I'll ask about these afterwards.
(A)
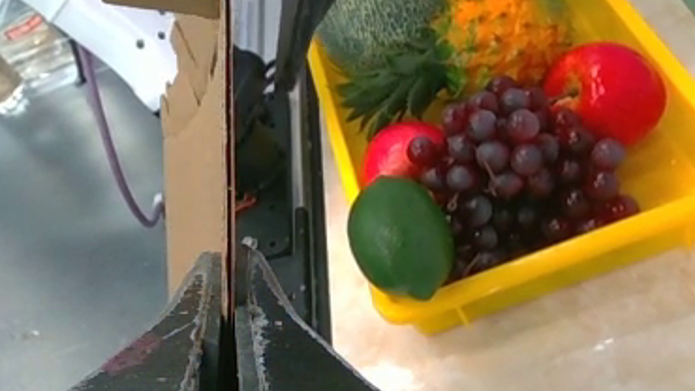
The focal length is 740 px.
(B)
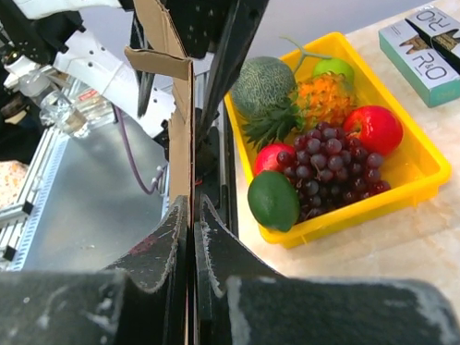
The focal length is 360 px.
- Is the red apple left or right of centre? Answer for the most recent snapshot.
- Right
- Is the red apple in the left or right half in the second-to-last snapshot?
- Right
